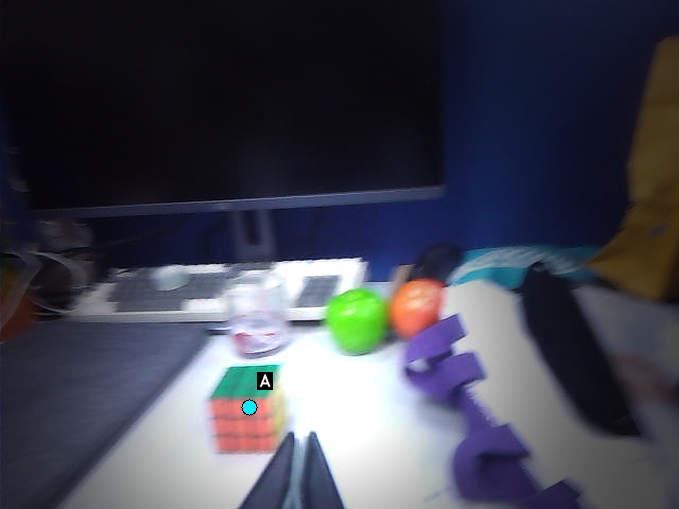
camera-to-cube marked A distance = 0.431 metres.
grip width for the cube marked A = 0.069 metres.
